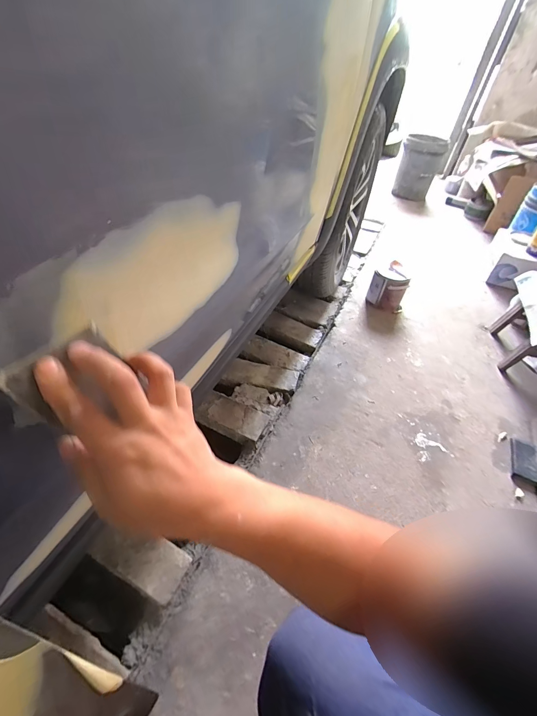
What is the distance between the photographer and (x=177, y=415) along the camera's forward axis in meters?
0.248

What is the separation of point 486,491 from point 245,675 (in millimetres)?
744

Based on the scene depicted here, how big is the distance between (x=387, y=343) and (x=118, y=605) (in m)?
1.191

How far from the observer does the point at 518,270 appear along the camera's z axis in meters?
1.491

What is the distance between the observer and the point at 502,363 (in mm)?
1173

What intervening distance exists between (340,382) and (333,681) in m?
0.792

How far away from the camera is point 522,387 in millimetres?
1136

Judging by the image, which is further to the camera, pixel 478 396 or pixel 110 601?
pixel 478 396

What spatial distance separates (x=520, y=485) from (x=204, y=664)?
0.910m

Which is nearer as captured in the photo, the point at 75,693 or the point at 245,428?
the point at 75,693

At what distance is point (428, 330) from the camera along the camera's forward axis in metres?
1.307

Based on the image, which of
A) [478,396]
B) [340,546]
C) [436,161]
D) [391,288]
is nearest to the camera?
[340,546]

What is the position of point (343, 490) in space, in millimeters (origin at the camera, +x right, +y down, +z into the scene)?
(202, 357, 853)

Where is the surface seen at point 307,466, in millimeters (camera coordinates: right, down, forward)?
(110, 306, 890)

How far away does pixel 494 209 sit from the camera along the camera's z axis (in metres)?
2.007

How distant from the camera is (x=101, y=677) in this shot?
18.7cm

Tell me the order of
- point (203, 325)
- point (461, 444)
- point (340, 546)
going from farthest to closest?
1. point (461, 444)
2. point (203, 325)
3. point (340, 546)

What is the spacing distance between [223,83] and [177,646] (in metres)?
1.018

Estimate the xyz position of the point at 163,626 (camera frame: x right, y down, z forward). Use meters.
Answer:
(-0.220, 0.564, 0.662)

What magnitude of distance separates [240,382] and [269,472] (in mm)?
379

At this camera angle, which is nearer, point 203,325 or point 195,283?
point 195,283

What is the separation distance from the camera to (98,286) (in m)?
0.241

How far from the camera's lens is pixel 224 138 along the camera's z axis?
534 millimetres
